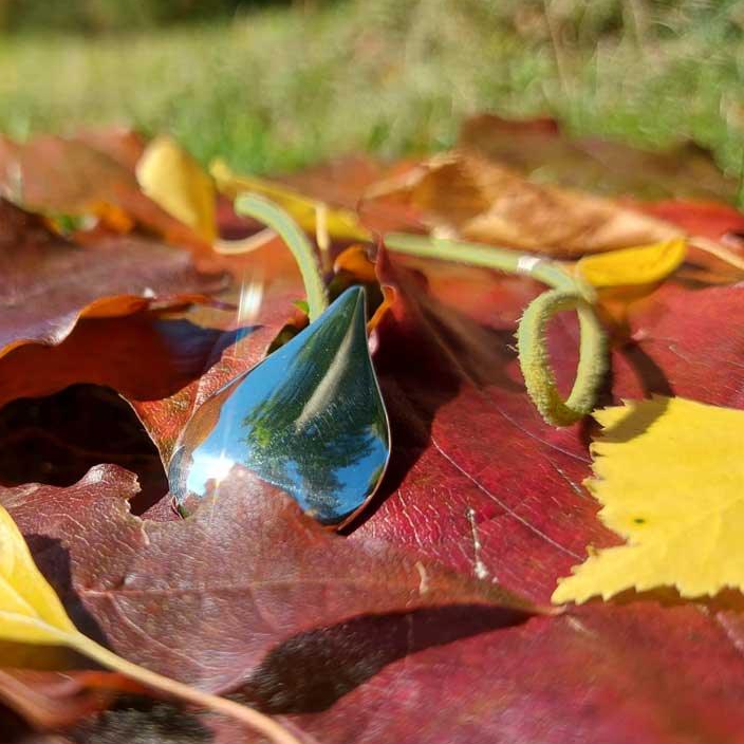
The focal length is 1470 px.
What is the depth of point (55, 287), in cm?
16.9
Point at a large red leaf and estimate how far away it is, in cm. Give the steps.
Pixel: (219, 572)
Edge pixels: (29, 542), (527, 610)
Apparent span = √((527 - 29)² + (610 - 542)²) = 503 px
Real span ≈ 4.1 cm
Distance from the camera = focal length · real span / apparent span = 1470 · 4.1 / 503 = 12.0 cm
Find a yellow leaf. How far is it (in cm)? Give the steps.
Pixel: (290, 204)
Edge pixels: (209, 168), (370, 236)
Apparent span = √((370 - 209)² + (236 - 168)²) = 175 px
Real span ≈ 2.4 cm
Distance from the camera = focal length · real span / apparent span = 1470 · 2.4 / 175 = 20.2 cm
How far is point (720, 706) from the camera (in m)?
0.11
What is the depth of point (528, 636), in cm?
11.4
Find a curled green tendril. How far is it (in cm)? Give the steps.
Pixel: (534, 322)
Edge pixels: (407, 234), (597, 390)
Apparent span = √((597 - 407)² + (390 - 234)²) = 246 px
Real span ≈ 2.4 cm
Distance from the camera = focal length · real span / apparent span = 1470 · 2.4 / 246 = 14.3 cm
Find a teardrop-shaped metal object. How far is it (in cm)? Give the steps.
Pixel: (298, 422)
Edge pixels: (180, 504), (372, 367)
Apparent span = √((372 - 180)² + (504 - 367)²) = 236 px
Real span ≈ 2.2 cm
Distance from the camera = focal length · real span / apparent span = 1470 · 2.2 / 236 = 13.7 cm
